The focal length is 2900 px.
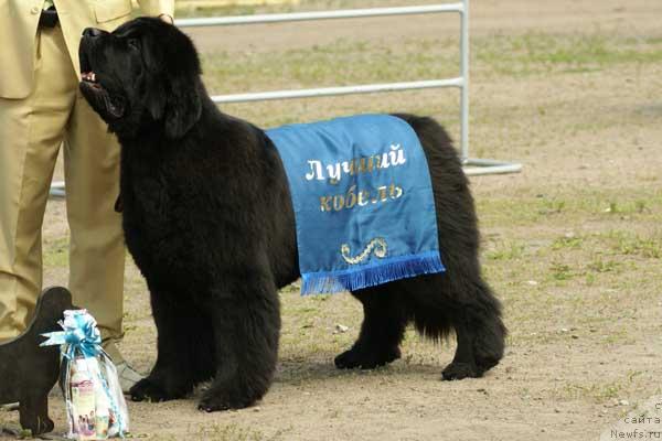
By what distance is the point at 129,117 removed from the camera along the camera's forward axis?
1074cm

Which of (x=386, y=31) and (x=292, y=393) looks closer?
(x=292, y=393)

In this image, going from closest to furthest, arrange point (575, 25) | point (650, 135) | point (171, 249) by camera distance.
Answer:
1. point (171, 249)
2. point (650, 135)
3. point (575, 25)

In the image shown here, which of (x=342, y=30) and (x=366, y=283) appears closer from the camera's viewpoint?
(x=366, y=283)

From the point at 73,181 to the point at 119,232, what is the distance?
13.9 inches

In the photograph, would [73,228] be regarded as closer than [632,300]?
Yes

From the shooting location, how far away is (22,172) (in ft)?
37.9

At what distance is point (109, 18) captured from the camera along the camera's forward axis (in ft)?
37.8

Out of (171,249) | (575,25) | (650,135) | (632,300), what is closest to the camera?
(171,249)

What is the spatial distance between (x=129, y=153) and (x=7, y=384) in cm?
108

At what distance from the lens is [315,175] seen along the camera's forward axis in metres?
11.6

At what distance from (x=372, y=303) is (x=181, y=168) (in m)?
2.01

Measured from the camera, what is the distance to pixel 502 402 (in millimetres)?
11187

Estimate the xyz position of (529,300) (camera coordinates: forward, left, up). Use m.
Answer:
(14.92, -1.02, -0.41)

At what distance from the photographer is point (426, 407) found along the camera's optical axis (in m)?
11.2

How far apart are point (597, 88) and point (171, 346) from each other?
64.2 feet

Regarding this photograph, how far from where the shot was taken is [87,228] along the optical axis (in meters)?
12.0

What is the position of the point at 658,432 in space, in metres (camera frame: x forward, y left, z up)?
(10.17, -1.15, -0.74)

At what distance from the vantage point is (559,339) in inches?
526

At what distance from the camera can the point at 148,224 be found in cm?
1099

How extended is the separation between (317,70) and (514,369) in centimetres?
2197

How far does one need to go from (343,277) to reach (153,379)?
880mm

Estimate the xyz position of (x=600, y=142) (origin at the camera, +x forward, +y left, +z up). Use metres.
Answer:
(24.72, -2.30, 0.66)
